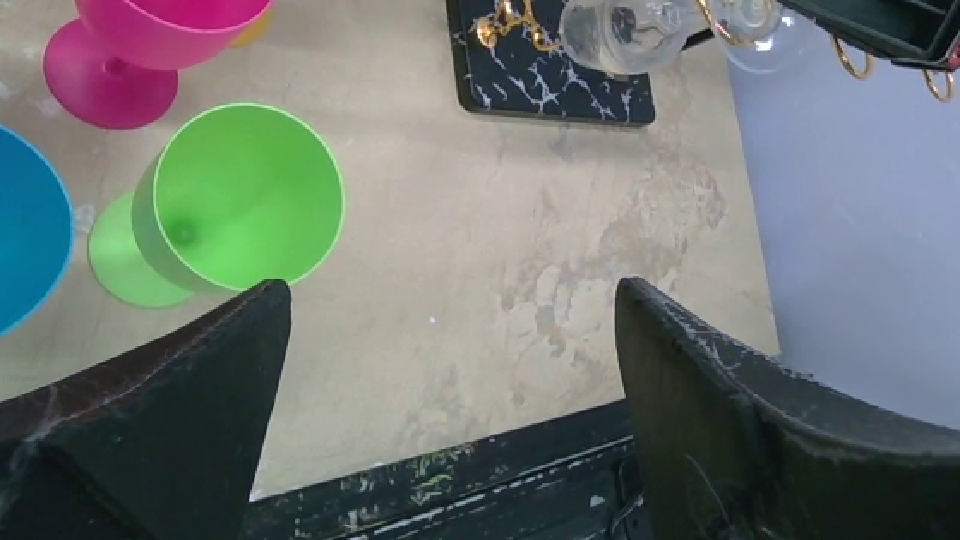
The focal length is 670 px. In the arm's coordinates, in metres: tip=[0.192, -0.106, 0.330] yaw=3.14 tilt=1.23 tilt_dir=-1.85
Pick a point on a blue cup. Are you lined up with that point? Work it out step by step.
Blue cup: pixel (2, 210)
Spot straight below the gripper: (128, 351)
Gap right in the image ≈ -0.078 m
Gap up in the image ≈ 0.049 m
Image right, in the arm's axes = (cos(yaw), sin(yaw)) = (cos(3.14), sin(3.14)) = (-1.000, 0.002)
Image up, in the arm's axes = (-sin(yaw), cos(yaw)) = (-0.002, -1.000)
Move = gap right × image right + gap up × image up = -0.078 × (-1.000, 0.002) + 0.049 × (-0.002, -1.000) = (0.078, -0.049) m
Goal = tip + move = (0.192, -0.106) + (0.078, -0.049) = (0.270, -0.155) m
Distance to move = √(0.078² + (-0.049)²) = 0.092 m
Lined up (within 0.02 m)? 0.092 ≥ 0.02, so no
